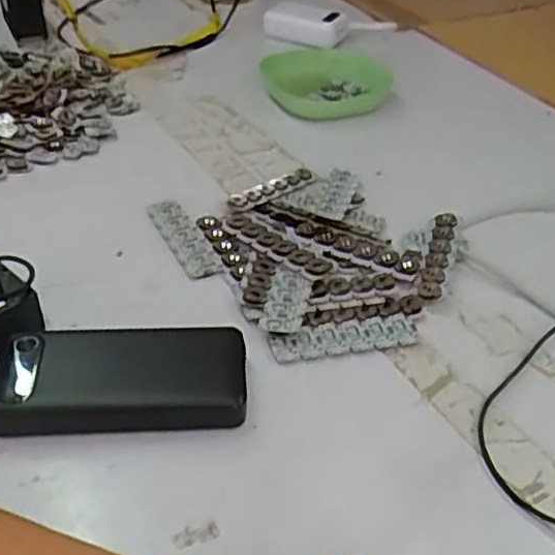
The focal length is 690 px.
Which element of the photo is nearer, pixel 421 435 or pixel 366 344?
pixel 421 435

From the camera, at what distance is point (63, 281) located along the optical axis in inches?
21.16

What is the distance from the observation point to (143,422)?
41.9 cm

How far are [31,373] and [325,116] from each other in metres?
0.480

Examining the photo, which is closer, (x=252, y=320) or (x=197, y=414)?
(x=197, y=414)

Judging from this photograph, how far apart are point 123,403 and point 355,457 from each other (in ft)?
0.472

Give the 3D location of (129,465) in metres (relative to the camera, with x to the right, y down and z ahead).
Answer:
(-0.087, 0.111, 0.405)

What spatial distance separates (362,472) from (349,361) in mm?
98

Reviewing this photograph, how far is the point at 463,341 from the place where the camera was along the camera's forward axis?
0.508m

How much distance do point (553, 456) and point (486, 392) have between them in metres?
0.060

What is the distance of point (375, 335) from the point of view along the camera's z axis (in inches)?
19.71

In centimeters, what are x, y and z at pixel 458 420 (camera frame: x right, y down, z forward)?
(11.9, 9.4, 44.9)

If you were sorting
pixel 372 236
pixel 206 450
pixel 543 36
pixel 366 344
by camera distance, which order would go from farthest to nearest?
1. pixel 543 36
2. pixel 372 236
3. pixel 366 344
4. pixel 206 450

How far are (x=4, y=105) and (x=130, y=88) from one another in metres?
0.161

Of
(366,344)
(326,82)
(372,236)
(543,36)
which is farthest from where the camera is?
(543,36)

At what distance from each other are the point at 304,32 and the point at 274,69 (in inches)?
5.97

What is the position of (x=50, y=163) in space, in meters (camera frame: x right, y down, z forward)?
(-0.219, -0.109, 0.668)

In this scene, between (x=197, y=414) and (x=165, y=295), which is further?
(x=165, y=295)

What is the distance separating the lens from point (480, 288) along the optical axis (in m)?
0.552

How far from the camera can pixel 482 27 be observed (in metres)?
1.127

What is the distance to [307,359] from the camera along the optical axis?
483 mm

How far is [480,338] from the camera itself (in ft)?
1.675

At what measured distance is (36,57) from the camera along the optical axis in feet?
2.748
